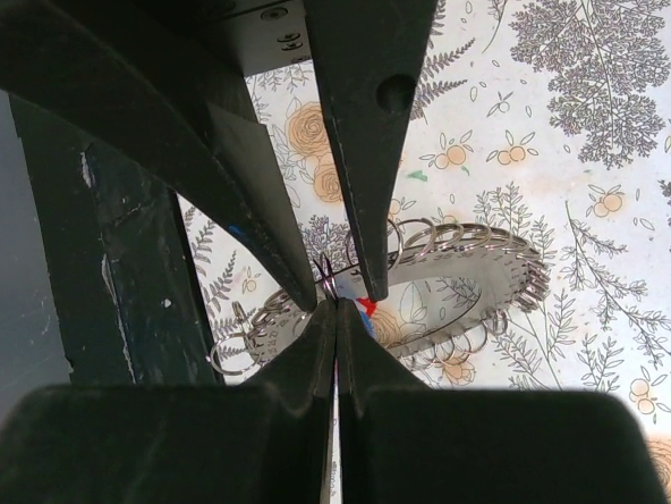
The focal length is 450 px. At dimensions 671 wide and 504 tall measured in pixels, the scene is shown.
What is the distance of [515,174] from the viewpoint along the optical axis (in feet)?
0.891

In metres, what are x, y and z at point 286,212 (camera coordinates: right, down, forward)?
(-0.015, -0.012, 0.136)

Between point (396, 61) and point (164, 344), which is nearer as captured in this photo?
point (396, 61)

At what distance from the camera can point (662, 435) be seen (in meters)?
0.238

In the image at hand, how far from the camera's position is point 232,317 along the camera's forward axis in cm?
31.1

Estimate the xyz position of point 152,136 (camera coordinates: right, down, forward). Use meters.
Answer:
(-0.033, -0.021, 0.081)

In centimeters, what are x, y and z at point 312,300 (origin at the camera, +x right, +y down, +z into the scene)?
(-0.8, 1.6, 14.6)

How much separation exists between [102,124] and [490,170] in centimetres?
24.4

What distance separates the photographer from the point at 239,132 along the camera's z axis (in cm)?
10.6

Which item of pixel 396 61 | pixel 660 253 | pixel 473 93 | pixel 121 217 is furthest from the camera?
pixel 121 217

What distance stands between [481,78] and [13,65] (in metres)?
0.274

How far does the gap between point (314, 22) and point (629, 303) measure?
10.11 inches

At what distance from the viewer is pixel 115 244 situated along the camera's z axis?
0.343m

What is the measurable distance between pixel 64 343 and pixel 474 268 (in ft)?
1.048

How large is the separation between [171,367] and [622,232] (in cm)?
30.7

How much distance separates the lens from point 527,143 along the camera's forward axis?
27.1 centimetres

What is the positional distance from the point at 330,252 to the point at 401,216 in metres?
0.053

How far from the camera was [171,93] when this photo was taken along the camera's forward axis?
0.075 metres

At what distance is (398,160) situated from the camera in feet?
0.332

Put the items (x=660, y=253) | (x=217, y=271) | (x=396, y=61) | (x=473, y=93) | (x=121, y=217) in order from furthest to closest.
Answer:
(x=121, y=217)
(x=217, y=271)
(x=473, y=93)
(x=660, y=253)
(x=396, y=61)

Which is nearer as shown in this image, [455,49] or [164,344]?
[455,49]

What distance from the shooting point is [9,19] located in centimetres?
5.4

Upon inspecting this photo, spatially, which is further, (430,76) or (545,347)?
(430,76)
